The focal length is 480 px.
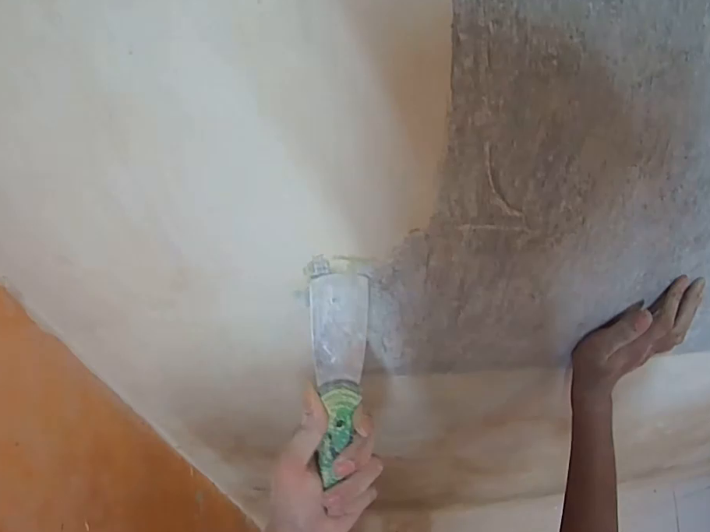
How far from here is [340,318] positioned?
1.087ft

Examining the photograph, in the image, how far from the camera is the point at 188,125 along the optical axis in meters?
0.22

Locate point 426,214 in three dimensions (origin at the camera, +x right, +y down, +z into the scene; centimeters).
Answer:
(4.4, -3.2, 28.9)

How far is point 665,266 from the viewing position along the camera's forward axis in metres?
0.35

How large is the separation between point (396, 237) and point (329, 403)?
0.12 meters

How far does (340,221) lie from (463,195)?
0.07m

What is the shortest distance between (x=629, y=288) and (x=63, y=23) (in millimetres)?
431

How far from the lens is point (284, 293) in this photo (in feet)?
1.13

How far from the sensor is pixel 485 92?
220 millimetres

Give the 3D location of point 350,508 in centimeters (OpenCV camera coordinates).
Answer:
(0.4, 18.0, 32.9)

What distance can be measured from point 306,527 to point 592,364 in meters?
0.31

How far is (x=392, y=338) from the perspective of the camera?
0.41 m

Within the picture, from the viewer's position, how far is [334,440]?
32.8 centimetres

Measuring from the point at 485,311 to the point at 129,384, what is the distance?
0.36 m

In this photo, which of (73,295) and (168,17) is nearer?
(168,17)

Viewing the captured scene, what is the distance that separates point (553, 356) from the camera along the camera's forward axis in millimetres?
465

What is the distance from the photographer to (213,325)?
14.68 inches

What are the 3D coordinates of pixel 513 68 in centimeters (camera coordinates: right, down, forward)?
(8.0, -9.5, 20.9)

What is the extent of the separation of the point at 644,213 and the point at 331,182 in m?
0.22

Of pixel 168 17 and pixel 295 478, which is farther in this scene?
pixel 295 478
